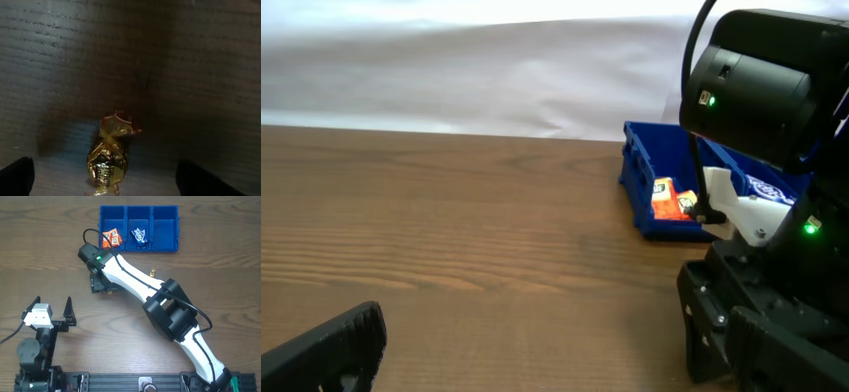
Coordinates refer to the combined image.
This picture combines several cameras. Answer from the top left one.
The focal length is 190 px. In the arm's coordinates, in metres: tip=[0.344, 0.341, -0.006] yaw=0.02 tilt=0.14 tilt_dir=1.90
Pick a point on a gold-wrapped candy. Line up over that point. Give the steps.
Gold-wrapped candy: pixel (108, 158)
Spot straight below the gripper: (107, 159)
Error right in the picture ≈ 0.000 m
Error up in the picture ≈ 0.006 m
Picture right, in the arm's axes = (cos(yaw), sin(yaw)) = (cos(0.02), sin(0.02)) = (1.000, 0.020)
Picture up, in the arm's axes = (-sin(yaw), cos(yaw)) = (-0.020, 1.000)
Move = error right · picture right + error up · picture up = 0.000 · (1.000, 0.020) + 0.006 · (-0.020, 1.000) = (0.000, 0.006) m
Goal = tip + move = (0.344, 0.341) + (0.000, 0.006) = (0.344, 0.347) m
Distance to move = √(0.000² + 0.006²) = 0.006 m
Lined up before the move (within 0.02 m)? 0.006 < 0.02, so yes
